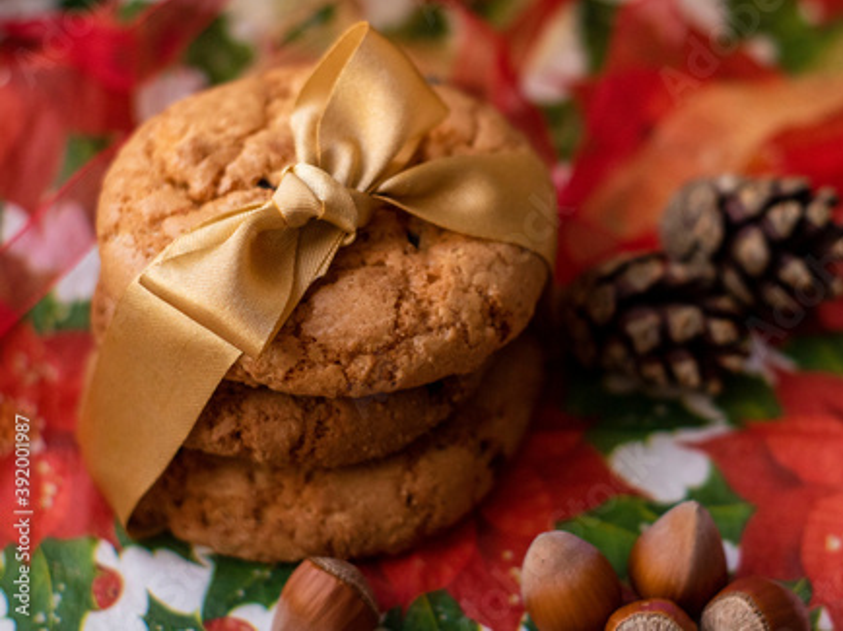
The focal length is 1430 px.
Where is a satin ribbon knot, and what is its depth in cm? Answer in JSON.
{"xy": [321, 200], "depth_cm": 21.8}
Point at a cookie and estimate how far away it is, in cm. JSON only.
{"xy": [366, 286], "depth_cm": 22.0}
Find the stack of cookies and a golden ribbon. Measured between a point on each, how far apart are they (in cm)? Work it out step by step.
Stack of cookies: pixel (344, 352), depth ≈ 21.6 cm
Golden ribbon: pixel (288, 253), depth ≈ 21.9 cm
Difference in the image plane ≈ 1.7 cm
Depth difference = 21.9 - 21.6 = 0.3 cm
Straight-line distance = √(difference in the image plane² + depth difference²) = √(1.7² + 0.3²) = 1.7 cm
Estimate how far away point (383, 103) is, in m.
0.232
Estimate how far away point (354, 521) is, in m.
0.234
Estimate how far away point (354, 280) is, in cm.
22.0
